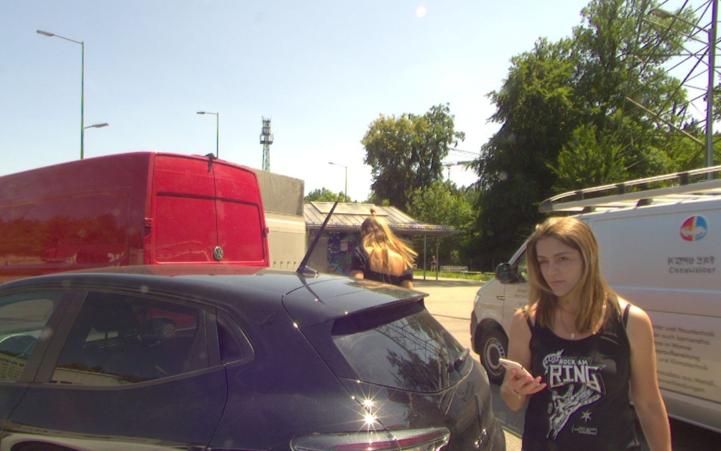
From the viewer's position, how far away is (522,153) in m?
51.5

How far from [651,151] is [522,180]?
42.5ft

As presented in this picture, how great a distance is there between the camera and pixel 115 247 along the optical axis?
4.88 m

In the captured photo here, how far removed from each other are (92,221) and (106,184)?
40cm

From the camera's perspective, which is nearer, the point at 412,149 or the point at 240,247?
the point at 240,247

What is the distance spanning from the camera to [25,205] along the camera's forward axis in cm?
579

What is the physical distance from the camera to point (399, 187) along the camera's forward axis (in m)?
65.6

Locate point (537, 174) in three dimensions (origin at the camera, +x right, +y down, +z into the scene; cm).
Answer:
(1715, -470, 5385)

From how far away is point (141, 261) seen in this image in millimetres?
4670

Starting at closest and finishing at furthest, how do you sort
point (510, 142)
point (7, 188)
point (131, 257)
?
point (131, 257), point (7, 188), point (510, 142)

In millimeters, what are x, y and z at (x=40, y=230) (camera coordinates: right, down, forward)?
(-3611, 52, 5598)

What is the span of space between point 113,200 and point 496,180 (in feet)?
178

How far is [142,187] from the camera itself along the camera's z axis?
15.8 ft

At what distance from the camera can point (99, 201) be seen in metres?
5.10

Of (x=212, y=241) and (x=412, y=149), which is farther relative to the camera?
(x=412, y=149)

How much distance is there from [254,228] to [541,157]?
4933cm

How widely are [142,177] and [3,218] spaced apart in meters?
2.69

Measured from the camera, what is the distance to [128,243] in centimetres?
476

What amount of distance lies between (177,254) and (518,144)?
5092 centimetres

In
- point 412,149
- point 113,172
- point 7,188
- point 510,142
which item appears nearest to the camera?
point 113,172

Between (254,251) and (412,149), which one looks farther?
(412,149)

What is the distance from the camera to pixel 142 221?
475cm

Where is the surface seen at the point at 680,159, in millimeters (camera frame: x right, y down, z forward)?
(35191, -6962, 62906)
